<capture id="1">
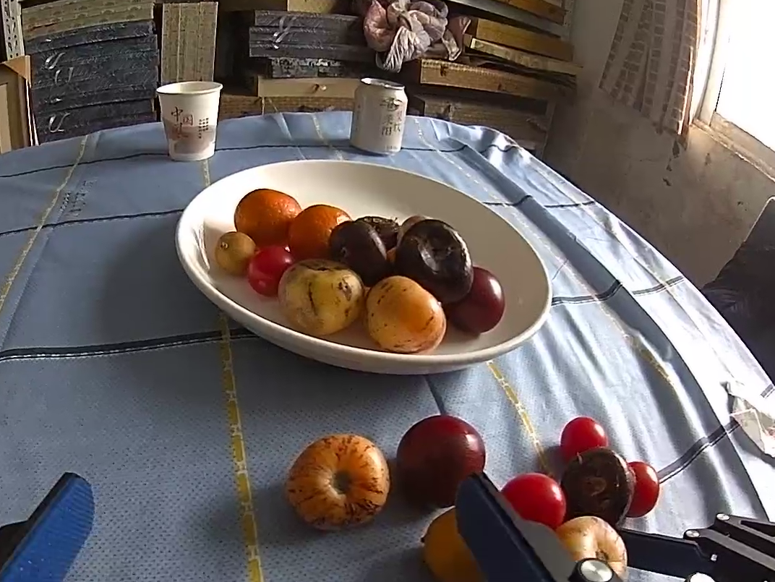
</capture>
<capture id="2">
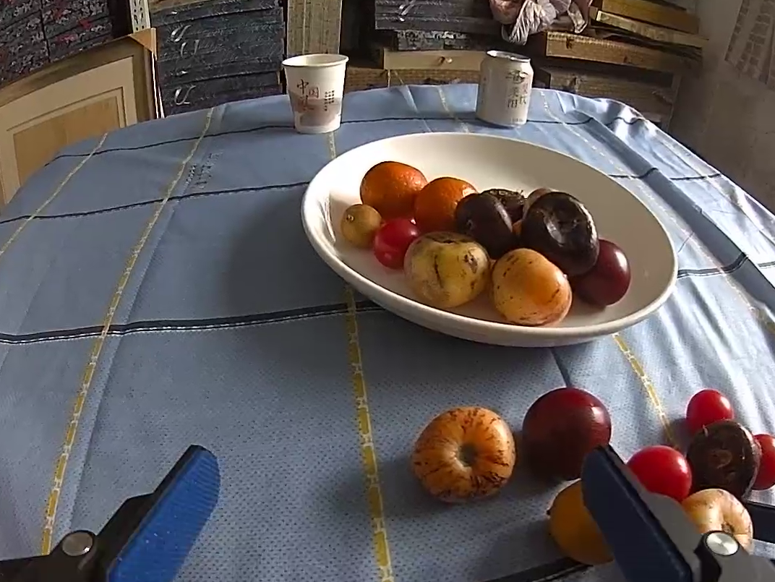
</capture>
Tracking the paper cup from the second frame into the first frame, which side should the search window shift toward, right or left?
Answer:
Left
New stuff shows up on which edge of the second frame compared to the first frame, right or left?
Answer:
Left
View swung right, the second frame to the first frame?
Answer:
Yes
